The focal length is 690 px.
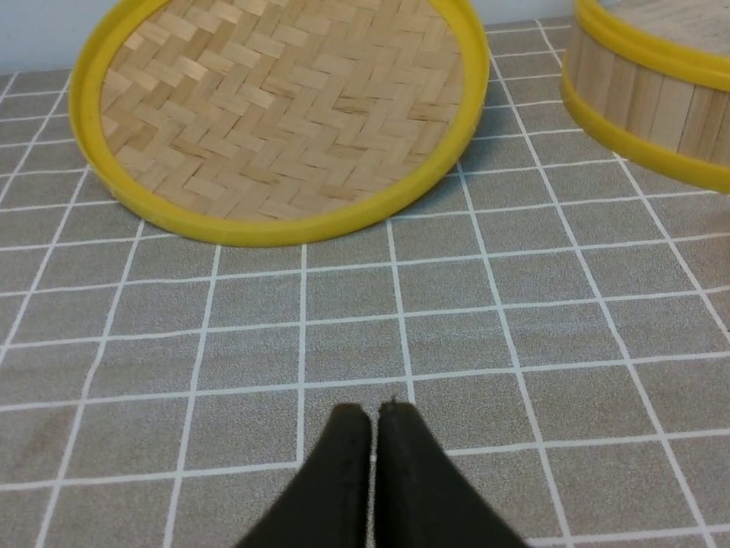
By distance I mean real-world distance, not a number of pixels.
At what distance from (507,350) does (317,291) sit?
9.9 centimetres

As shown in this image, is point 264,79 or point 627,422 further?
point 264,79

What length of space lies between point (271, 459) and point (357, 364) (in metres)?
0.06

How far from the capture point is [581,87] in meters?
0.44

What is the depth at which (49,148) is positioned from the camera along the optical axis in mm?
470

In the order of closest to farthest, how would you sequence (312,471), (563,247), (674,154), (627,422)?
1. (312,471)
2. (627,422)
3. (563,247)
4. (674,154)

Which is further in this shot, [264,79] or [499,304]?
[264,79]

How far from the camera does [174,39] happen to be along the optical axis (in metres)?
0.47

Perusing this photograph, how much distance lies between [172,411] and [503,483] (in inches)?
5.54

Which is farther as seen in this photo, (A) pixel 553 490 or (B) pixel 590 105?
(B) pixel 590 105

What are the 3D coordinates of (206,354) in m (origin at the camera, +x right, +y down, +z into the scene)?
(-0.074, 0.037, 0.318)

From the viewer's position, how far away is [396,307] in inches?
13.12

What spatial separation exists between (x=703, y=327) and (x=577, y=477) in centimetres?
10.4

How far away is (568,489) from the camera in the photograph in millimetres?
255

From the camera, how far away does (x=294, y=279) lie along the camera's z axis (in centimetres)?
35.3

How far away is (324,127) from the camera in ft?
1.44

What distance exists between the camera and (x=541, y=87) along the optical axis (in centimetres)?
49.2

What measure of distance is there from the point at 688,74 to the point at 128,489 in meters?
0.33

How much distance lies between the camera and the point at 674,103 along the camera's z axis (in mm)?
376

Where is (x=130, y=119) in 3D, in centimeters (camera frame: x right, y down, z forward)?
(-14.8, -9.8, 43.4)

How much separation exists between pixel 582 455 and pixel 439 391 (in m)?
0.06

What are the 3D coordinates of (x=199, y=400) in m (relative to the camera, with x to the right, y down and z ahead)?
(-0.072, 0.055, 0.297)

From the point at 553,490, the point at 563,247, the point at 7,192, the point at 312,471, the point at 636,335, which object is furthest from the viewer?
the point at 7,192
